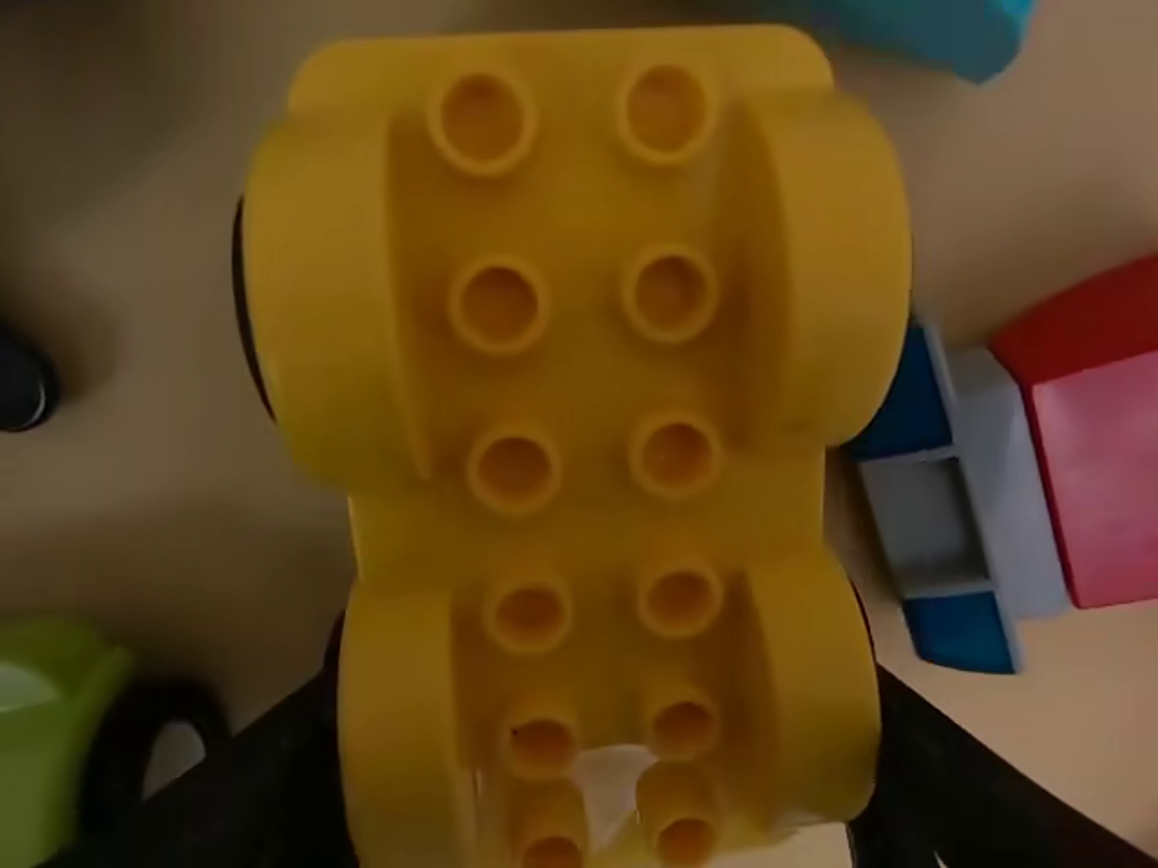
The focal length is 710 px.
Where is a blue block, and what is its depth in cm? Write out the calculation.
Position in the image: (959, 632)
Edge pixels: (914, 641), (1009, 631)
Apparent span = √((1009 − 914)² + (641 − 631)²) = 96 px
Physical span ≈ 1.2 cm
Depth = focal length × physical span ÷ apparent span = 710 × 1.2 ÷ 96 = 8.9 cm
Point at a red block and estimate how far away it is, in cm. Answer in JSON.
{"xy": [1079, 353], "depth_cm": 8.0}
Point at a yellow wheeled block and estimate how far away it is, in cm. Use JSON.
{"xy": [576, 281], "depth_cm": 6.5}
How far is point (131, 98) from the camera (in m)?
0.08
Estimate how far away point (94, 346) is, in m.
0.08
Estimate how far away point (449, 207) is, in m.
0.06
